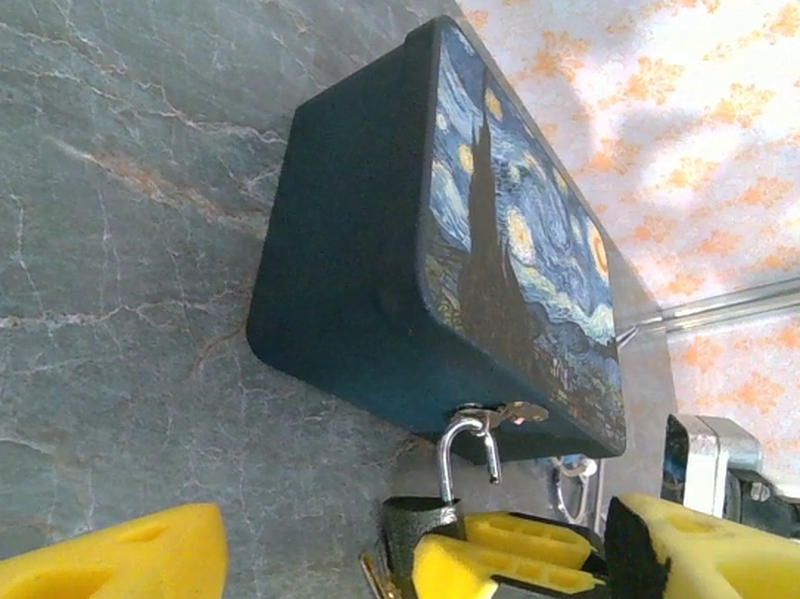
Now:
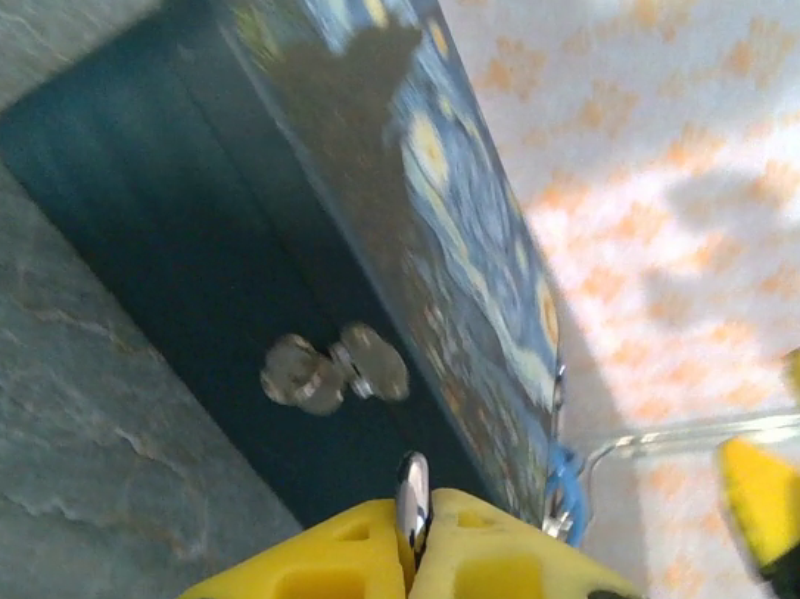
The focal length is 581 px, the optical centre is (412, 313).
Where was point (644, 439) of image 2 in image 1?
[678, 313]
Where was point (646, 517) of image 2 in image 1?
[683, 392]
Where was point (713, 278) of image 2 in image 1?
[743, 132]
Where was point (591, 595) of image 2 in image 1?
on the gripper
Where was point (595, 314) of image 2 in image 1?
[613, 188]
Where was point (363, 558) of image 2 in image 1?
on the gripper
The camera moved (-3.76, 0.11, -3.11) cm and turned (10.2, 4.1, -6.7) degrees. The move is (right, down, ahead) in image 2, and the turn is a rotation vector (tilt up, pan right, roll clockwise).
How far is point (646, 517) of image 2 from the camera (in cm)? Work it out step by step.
Match in image 1: (683, 392)
Lens distortion: small
Corrected for the turn = (683, 392) rotated by (-10.2, -4.1, 6.7) degrees = (628, 527)
Parallax in x = 628 - 646 = -18 px
Pixels from centre = 628 - 412 = 216 px
Depth = (focal length · move right - pixels from centre · move ahead) / parallax = (581 · (-3.76) - 216 · (-3.11)) / (-18) = (-2184.56 - (-671.76)) / (-18) = -1512.8 / (-18) = 84.0 cm
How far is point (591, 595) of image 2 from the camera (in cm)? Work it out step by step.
Match in image 1: it moves with the camera, so can't triangulate
Estimated depth ≈ 6.2 cm
